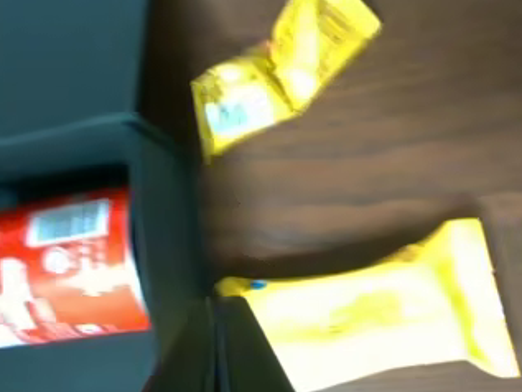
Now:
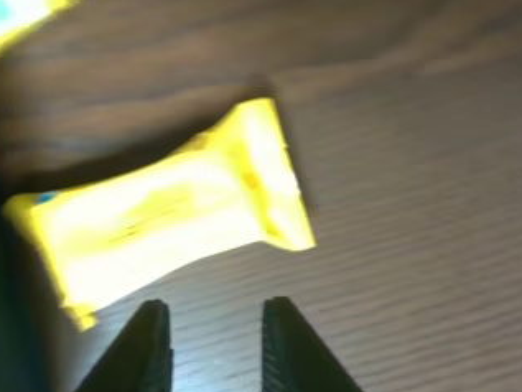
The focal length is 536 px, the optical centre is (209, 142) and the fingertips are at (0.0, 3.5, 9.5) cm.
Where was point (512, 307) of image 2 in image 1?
out of view
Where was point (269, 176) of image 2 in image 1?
[475, 297]
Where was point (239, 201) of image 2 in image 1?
[445, 318]
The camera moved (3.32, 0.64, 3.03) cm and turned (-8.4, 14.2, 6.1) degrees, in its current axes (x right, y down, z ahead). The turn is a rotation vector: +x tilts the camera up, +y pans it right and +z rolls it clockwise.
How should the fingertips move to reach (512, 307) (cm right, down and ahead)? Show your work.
Same point in image 1: out of view, so can't triangulate
Estimated depth ~ 23.7 cm
Right of the camera ~ 13.6 cm
Down from the camera ~ 7.4 cm
From the fingertips = (right, down, depth) - fingertips = (13.6, 7.4, 23.7) - (0.0, 3.5, 9.5) = (13.6, 3.9, 14.2) cm
Would the fingertips close on that exact spot? no
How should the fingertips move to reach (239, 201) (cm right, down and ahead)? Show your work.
Same point in image 1: (445, 318)
Lens distortion: small
Corrected for the turn = (445, 318) rotated by (8.4, -14.2, -6.1) degrees = (306, 208)
Parallax in x = 306 - 239 = 67 px
Pixels from centre = 306 - 209 = 97 px
Depth = (focal length * move right - pixels from centre * move ahead) / parallax = (536 * 3.32 - 97 * 3.03) / 67 = (1779.52 - 293.91) / 67 = 1485.61 / 67 = 22.2 cm
Right of the camera = (x - centre x) * depth / focal length = (239 - 209) * 22.2 / 536 = 1.2 cm
Down from the camera = (y - centre y) * depth / focal length = (201 - 142) * 22.2 / 536 = 2.4 cm
From the fingertips = (right, down, depth) - fingertips = (1.2, 2.4, 22.2) - (0.0, 3.5, 9.5) = (1.2, -1.1, 12.7) cm
Would the fingertips close on that exact spot? no
